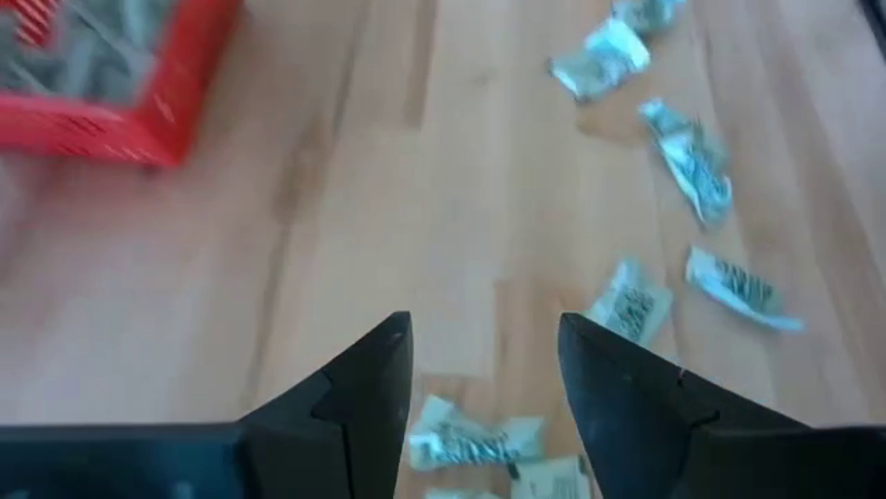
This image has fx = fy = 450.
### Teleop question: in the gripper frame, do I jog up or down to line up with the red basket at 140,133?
Move up.

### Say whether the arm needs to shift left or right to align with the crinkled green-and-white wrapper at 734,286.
Should be right.

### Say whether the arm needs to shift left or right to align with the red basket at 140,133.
Should be left.

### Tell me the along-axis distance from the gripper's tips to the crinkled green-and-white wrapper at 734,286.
Around 10.1 cm to go.

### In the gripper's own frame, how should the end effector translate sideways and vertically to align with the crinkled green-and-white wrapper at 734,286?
Move 12.8 cm right and 3.3 cm down.

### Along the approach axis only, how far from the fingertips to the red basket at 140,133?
I'd say 8.5 cm.

